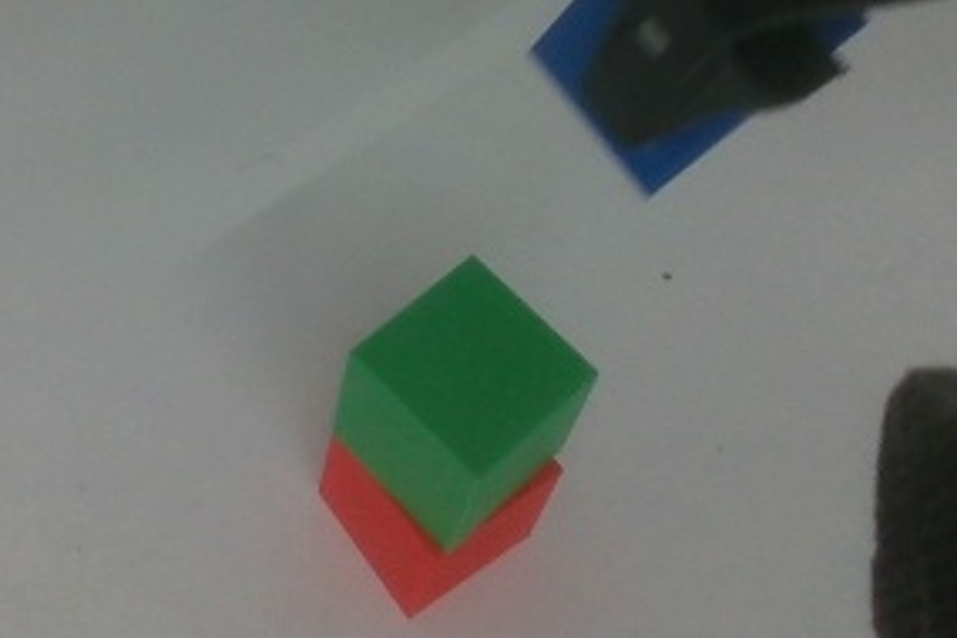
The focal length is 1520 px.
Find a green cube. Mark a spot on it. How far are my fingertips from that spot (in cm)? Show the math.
Where the fingertips would meet: pixel (440, 493), depth ≈ 11.9 cm
Green cube: pixel (468, 384), depth ≈ 40.4 cm
Ahead = object depth − fingertip depth = 40.4 − 11.9 = 28.5 cm
Right of the fingertips ≈ 1.6 cm
Down from the fingertips ≈ 4.0 cm
Straight-line distance = √(ahead² + right² + down²) = √(28.5² + 1.6² + 4.0²) = 28.8 cm
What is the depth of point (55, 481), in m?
0.488
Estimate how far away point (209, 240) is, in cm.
55.3
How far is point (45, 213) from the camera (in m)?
0.553
